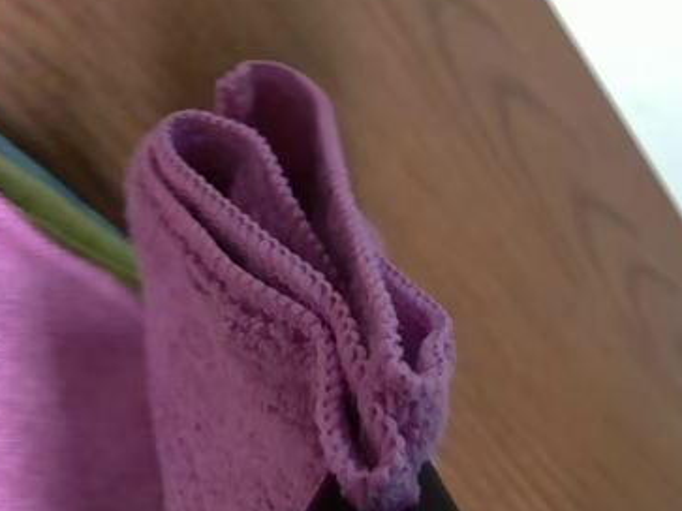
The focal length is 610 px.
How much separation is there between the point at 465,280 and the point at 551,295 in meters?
0.090

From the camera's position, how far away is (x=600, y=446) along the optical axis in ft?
1.501

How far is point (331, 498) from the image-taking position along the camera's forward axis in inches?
3.02

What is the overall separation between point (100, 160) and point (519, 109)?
0.947 feet

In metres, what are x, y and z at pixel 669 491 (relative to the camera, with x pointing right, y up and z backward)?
(0.288, -0.206, -0.513)

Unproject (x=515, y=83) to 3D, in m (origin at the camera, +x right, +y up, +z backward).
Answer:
(0.124, 0.122, -0.428)

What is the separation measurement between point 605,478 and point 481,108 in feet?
0.979

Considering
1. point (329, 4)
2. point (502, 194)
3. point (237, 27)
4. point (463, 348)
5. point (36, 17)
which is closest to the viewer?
point (36, 17)

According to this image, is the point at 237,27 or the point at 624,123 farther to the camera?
the point at 624,123

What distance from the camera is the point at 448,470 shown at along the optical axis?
366 mm

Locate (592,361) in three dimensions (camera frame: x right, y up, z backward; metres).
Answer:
(0.194, -0.082, -0.458)

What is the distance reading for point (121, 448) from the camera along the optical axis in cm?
21.8

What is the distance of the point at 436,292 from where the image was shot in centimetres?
36.9

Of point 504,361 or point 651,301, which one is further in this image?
point 651,301

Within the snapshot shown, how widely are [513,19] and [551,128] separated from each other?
8.3cm

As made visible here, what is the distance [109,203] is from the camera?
26.5 centimetres

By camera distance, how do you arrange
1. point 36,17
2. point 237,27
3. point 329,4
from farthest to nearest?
1. point 329,4
2. point 237,27
3. point 36,17

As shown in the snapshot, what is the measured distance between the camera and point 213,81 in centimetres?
29.7

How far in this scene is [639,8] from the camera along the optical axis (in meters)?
0.449

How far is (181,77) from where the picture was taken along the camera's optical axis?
0.288 meters

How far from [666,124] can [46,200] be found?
1.614 feet

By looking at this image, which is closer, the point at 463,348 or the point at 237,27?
the point at 237,27

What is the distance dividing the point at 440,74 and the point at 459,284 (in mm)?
133
